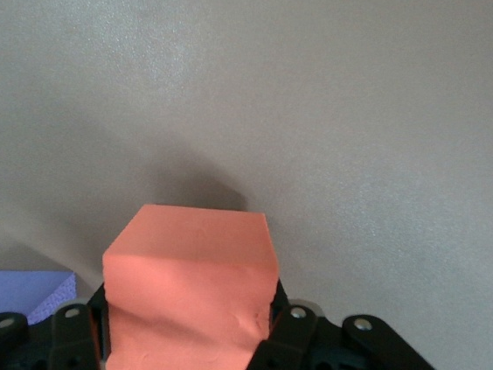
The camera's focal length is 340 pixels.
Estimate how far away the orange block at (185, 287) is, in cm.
12.2
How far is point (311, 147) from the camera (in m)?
0.183
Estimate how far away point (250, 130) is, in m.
0.183
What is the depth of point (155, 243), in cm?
12.7
